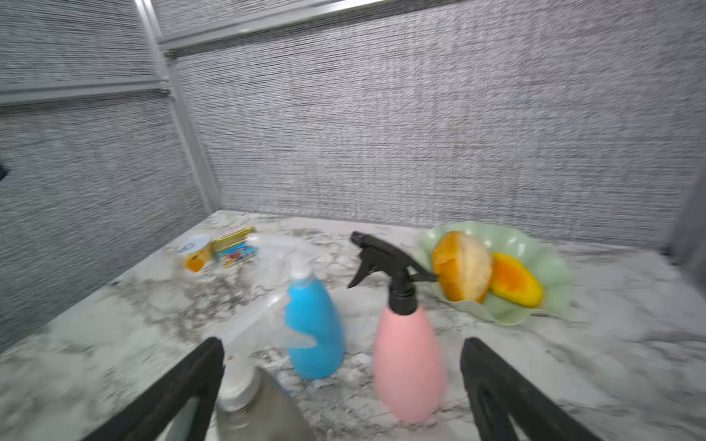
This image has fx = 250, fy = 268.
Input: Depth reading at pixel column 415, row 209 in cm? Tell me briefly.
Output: 63.2 centimeters, roughly.
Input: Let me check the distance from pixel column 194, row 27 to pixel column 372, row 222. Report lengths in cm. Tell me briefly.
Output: roughly 66.6 centimeters
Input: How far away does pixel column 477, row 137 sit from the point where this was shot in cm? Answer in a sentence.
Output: I'd say 51.3 centimeters.
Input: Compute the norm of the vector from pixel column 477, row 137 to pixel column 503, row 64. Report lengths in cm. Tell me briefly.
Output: Straight line: 12.6 centimeters.
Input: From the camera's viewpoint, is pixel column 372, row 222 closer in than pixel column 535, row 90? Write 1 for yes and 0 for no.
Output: 0
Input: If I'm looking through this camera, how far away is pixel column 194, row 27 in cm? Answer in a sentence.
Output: The camera is 63.7 centimeters from pixel column 194, row 27.
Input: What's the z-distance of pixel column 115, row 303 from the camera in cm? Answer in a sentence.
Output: It's roughly 52.3 centimeters from the lens.
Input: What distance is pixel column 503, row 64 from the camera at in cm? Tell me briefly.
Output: 43.8 centimeters.
